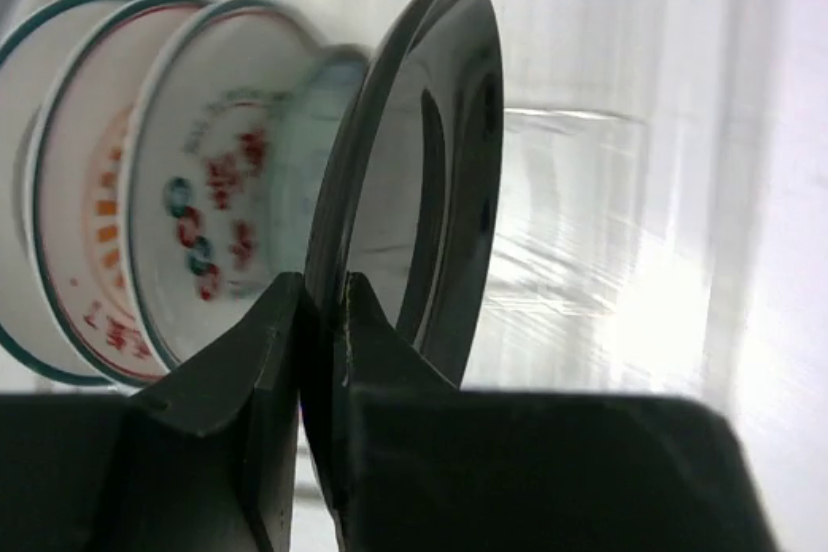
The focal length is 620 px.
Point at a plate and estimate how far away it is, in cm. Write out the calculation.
Position in the image: (73, 163)
Opposite edges: (86, 358), (127, 5)
Apparent size = √((127 - 86)² + (358 - 5)²) = 355 px
True size ≈ 13.7 cm
Depth = focal length × true size / apparent size = 620 × 13.7 / 355 = 23.9 cm
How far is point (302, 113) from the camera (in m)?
0.292
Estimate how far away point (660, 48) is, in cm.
36.1
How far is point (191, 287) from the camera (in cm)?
25.6
